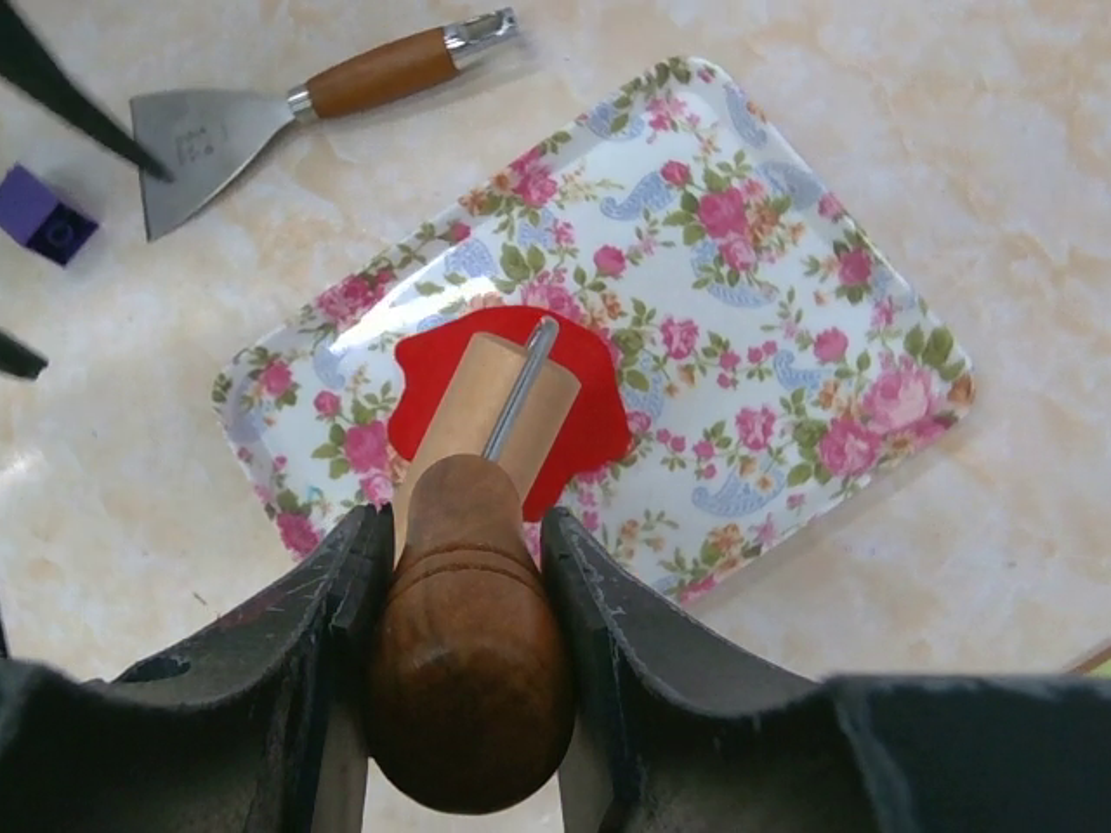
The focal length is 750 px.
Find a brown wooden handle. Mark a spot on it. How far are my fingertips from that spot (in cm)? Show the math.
Where the fingertips would meet: pixel (466, 525), depth ≈ 14.9 cm
Brown wooden handle: pixel (401, 68), depth ≈ 37.7 cm
Ahead = object depth − fingertip depth = 37.7 − 14.9 = 22.8 cm
Right of the fingertips ≈ -3.9 cm
Down from the fingertips ≈ -19.8 cm
Distance = √(ahead² + right² + down²) = √(22.8² + (-3.9)² + (-19.8)²) = 30.4 cm
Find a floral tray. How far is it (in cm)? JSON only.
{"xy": [657, 226], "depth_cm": 36.0}
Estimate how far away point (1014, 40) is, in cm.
35.0
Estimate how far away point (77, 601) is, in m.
0.382
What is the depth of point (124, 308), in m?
0.406
